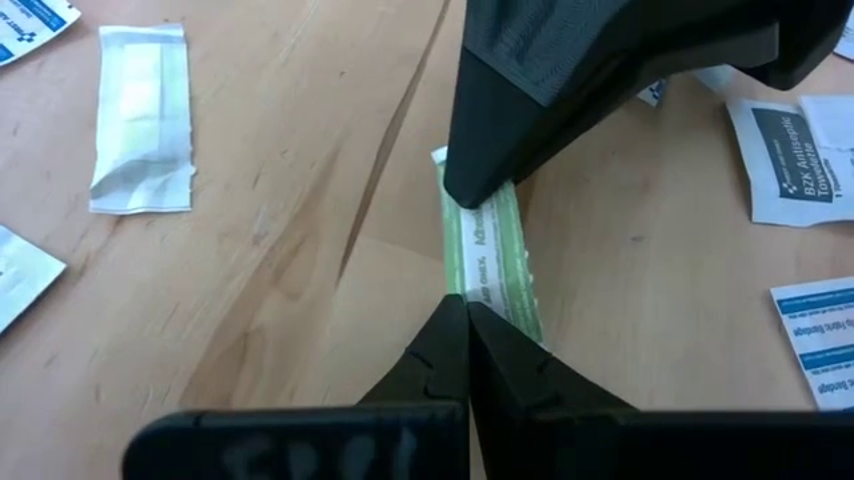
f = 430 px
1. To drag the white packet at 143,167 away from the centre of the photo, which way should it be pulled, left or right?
Left
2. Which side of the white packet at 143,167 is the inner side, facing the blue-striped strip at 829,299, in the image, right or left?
Right
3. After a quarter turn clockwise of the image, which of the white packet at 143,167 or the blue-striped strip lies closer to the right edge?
The white packet
